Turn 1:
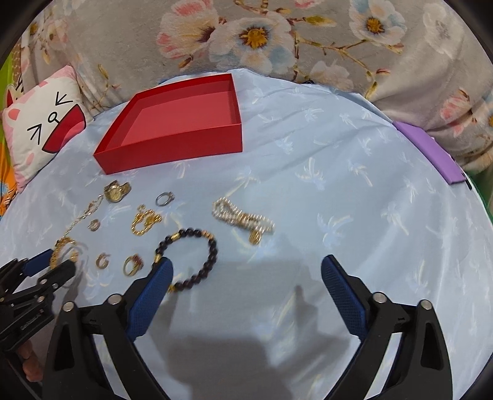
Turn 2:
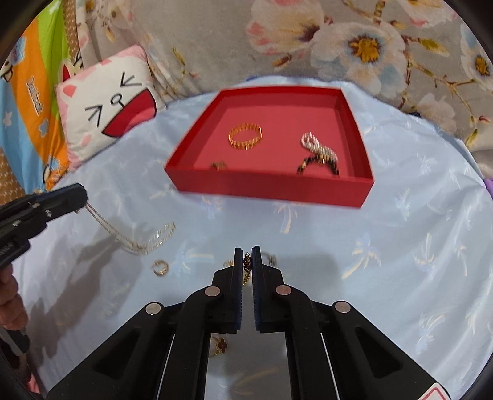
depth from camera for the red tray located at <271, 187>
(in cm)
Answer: Around 20.2cm.
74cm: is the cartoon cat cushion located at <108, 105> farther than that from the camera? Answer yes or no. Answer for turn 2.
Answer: no
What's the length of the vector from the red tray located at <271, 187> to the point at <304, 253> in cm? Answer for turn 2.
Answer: It's about 7.6cm.
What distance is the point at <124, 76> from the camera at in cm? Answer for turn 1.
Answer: Looks like 38.7cm.
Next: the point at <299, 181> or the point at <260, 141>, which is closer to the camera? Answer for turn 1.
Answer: It's the point at <299, 181>.
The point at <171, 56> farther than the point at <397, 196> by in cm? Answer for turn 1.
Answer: 16.1cm.
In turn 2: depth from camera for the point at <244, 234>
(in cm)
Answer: I'd say 19.6cm.
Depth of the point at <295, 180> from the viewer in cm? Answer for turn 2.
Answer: About 18.4cm from the camera.
